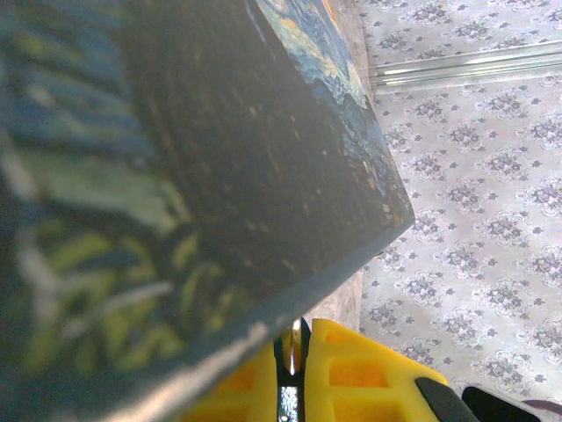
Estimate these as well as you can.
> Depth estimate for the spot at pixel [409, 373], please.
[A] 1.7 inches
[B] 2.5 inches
[B]
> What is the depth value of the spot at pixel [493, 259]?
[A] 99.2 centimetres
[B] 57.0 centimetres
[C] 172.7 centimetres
[B]
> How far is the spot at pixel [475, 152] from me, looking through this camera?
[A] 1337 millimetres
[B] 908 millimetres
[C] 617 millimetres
[C]
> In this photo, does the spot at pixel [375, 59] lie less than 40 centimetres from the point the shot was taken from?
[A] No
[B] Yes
[A]
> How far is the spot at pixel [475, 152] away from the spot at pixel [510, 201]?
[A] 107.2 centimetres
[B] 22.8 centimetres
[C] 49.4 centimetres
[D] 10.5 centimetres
[D]
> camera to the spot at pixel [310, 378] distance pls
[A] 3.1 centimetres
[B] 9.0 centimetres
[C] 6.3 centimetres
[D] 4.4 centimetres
[C]
